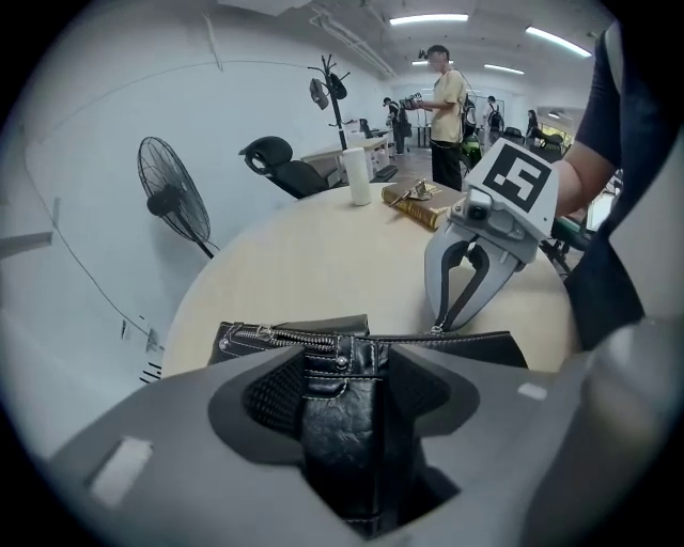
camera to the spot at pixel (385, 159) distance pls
It's about 2843 millimetres away.

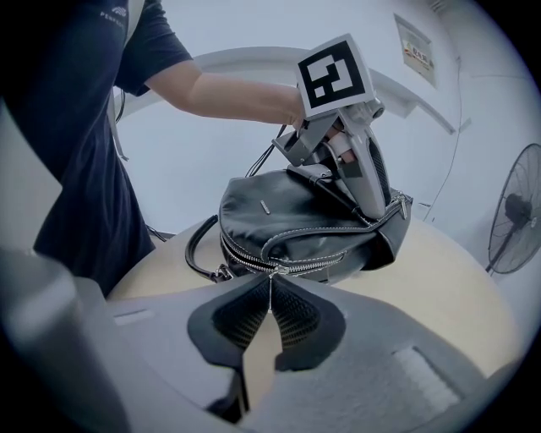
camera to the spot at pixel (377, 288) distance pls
It's about 152 millimetres away.

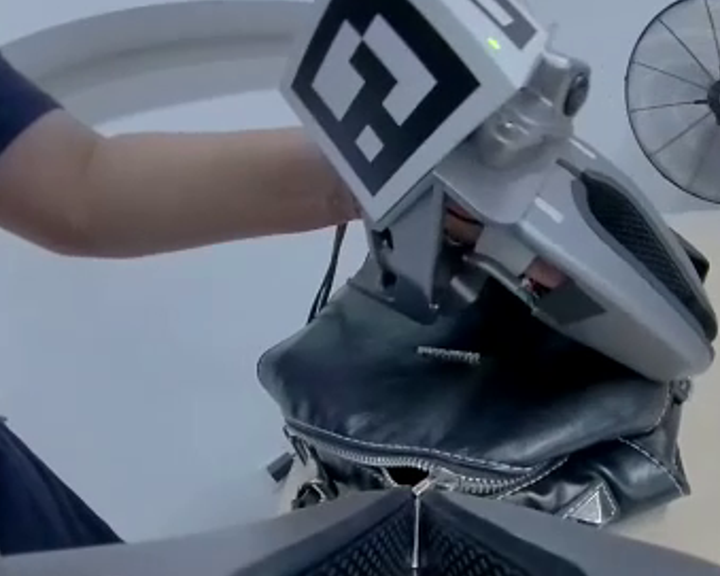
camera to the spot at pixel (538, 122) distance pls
It's about 91 millimetres away.

